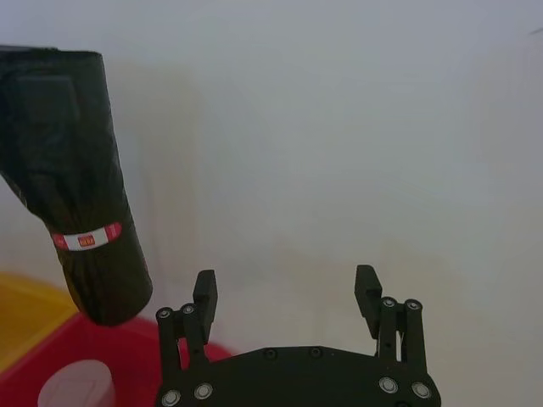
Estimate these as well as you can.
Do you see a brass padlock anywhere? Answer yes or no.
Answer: No
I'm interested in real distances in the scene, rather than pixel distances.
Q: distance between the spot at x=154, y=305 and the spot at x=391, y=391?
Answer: 28.9 centimeters
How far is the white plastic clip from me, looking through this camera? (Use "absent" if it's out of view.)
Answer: absent
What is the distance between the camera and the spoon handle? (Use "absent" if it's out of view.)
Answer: absent
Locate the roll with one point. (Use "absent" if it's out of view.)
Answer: x=80, y=186
